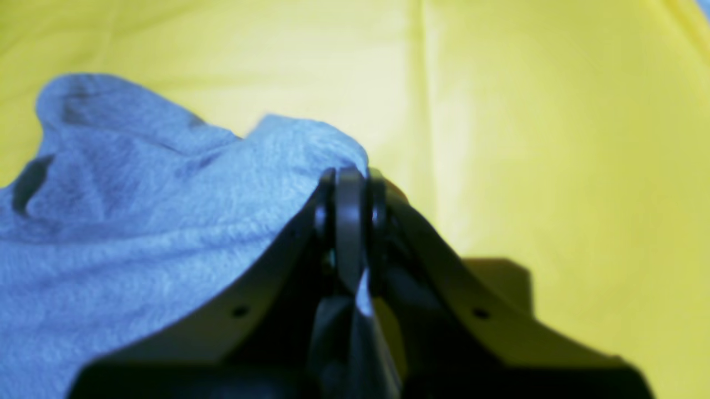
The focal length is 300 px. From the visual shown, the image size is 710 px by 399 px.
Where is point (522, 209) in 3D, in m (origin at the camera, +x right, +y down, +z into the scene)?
(0.098, 0.005, 0.179)

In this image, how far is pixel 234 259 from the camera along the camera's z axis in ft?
0.536

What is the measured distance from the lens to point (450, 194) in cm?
18.5

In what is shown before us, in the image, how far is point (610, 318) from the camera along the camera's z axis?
0.157 meters

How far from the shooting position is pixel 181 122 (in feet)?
0.641

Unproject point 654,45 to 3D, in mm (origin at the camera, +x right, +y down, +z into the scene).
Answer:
(201, -104, 201)

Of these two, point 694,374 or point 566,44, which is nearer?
point 694,374

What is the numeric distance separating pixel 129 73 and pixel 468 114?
0.854ft

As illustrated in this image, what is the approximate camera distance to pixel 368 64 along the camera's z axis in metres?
0.218

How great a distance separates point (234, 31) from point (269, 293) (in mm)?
247

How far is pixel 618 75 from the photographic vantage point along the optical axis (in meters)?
0.197

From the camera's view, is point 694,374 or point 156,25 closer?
point 694,374

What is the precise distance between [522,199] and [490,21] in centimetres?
13.4

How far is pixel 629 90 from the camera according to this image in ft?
0.634

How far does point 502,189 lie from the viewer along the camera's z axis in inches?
7.20

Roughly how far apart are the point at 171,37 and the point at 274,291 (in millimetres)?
271

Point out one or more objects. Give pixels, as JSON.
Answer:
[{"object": "t-shirt", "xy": [139, 221]}]
